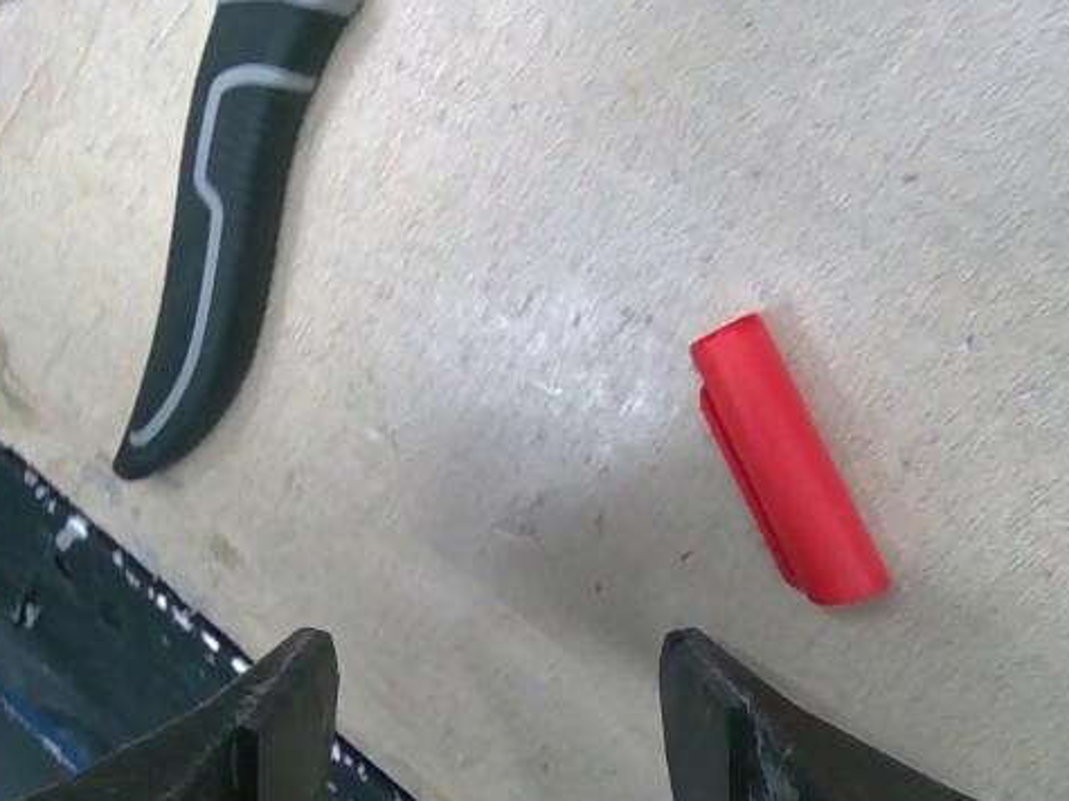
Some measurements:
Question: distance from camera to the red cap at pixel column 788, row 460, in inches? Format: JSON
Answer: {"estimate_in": 5.3}

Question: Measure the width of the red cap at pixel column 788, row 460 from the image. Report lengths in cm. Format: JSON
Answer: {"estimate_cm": 1.3}

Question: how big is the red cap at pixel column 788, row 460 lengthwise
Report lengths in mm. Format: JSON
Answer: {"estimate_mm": 42}

